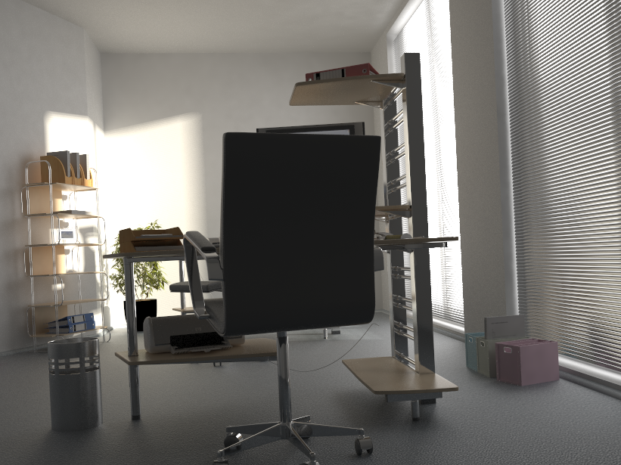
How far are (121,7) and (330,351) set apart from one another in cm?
370

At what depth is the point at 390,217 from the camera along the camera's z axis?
3.44 metres

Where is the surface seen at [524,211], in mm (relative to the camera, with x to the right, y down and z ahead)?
(1276, -126, 3966)

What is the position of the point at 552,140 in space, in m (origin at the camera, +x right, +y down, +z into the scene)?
(1.30, -0.49, 3.58)

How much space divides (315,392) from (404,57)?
1.66 meters

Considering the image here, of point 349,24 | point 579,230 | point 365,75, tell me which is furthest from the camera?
point 349,24

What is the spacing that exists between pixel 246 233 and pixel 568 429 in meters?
1.42

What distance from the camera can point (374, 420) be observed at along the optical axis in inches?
107

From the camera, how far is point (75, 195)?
6376 mm

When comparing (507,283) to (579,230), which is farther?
(507,283)

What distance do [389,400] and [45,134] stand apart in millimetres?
4599

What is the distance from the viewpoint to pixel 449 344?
15.6 ft

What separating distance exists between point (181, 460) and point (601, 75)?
8.12 feet

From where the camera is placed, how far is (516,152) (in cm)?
404

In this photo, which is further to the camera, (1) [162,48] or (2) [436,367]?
(1) [162,48]

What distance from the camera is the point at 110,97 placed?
24.4 ft

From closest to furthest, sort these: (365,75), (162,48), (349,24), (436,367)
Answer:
(365,75) < (436,367) < (349,24) < (162,48)

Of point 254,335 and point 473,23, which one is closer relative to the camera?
point 473,23

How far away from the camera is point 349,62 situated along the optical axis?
7743 millimetres

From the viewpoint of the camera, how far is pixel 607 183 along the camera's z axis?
3056 mm

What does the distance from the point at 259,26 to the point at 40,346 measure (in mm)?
3667

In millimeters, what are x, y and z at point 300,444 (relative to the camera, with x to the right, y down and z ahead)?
(-31, 673, 2110)

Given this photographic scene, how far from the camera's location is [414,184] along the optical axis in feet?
9.76
